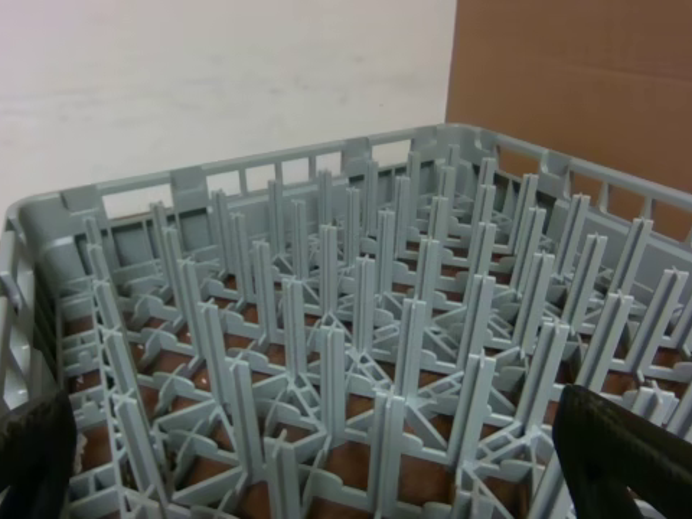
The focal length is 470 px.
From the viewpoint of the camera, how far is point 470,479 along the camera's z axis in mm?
253

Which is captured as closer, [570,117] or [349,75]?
[570,117]

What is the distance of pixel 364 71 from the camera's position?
63.3 cm

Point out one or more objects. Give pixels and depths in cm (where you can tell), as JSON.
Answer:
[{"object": "grey rack", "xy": [351, 332]}, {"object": "cardboard panel", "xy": [623, 87], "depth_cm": 45.8}]

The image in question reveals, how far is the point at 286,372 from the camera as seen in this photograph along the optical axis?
31.6 centimetres

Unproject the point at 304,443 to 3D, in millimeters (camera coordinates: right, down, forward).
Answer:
(-24, 104, 264)

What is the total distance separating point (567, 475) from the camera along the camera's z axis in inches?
3.47

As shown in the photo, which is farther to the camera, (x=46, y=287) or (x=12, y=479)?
(x=46, y=287)

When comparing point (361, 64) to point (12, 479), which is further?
point (361, 64)

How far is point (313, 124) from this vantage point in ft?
2.074

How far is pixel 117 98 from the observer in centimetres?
50.9

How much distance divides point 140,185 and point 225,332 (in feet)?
0.532

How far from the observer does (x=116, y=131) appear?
0.523m

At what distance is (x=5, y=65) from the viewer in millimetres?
449

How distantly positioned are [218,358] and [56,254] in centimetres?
22.4

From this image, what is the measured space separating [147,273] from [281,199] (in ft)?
0.478

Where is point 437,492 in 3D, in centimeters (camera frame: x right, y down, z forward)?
(5.0, 12.7, 25.8)

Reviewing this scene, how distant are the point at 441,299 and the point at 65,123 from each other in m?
0.442
